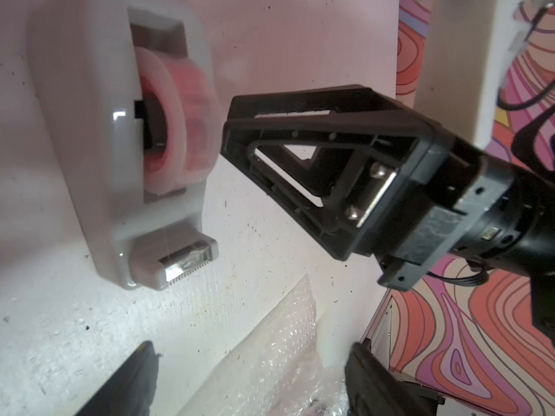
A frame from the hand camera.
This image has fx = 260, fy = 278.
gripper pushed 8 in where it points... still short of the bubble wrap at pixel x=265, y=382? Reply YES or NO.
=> NO.
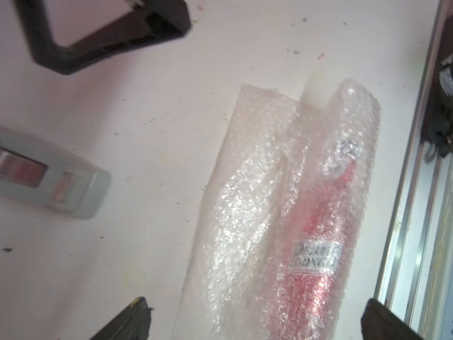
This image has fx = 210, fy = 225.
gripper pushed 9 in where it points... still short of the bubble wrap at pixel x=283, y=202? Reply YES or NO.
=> NO.
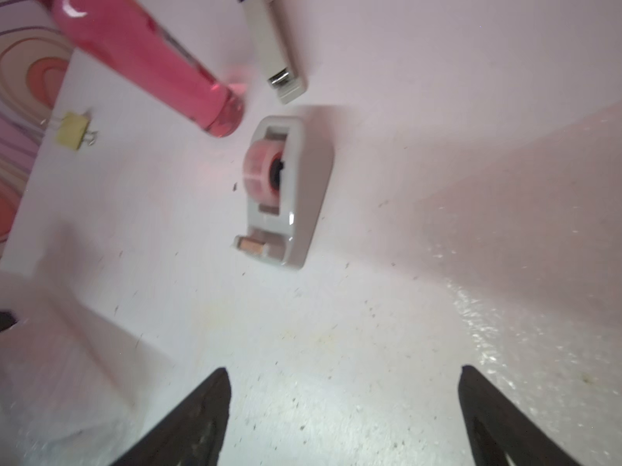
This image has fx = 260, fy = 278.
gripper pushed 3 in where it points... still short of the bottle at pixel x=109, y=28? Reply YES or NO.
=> YES.
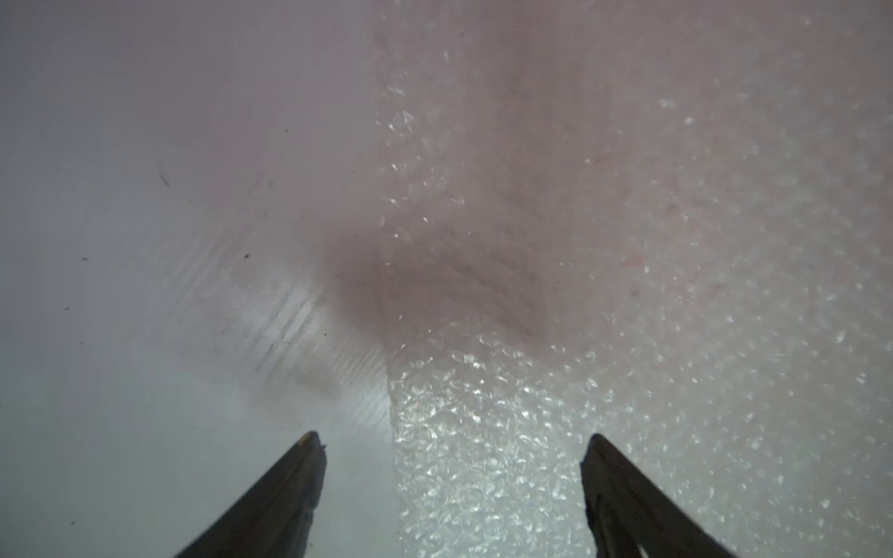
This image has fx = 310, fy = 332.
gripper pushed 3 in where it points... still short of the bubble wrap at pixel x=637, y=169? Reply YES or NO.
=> NO.
